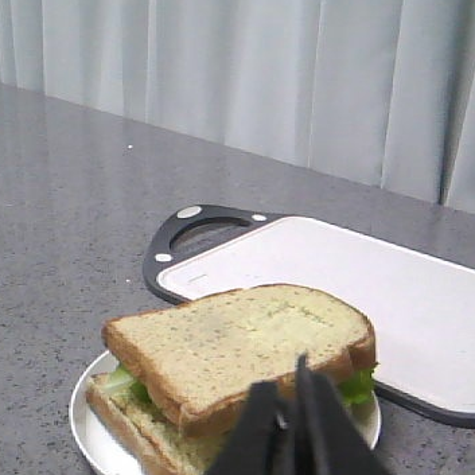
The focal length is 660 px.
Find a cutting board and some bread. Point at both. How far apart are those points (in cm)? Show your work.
Cutting board: pixel (467, 337), depth ≈ 52.5 cm
Bread: pixel (198, 351), depth ≈ 36.4 cm
Difference in the image plane ≈ 19.4 cm
Depth difference = 52.5 − 36.4 = 16.1 cm
Distance = √(difference in the image plane² + depth difference²) = √(19.4² + 16.1²) = 25.2 cm
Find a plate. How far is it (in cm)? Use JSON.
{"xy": [117, 468], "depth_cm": 36.0}
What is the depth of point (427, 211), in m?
0.813
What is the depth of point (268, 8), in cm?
89.9
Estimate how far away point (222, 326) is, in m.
0.395
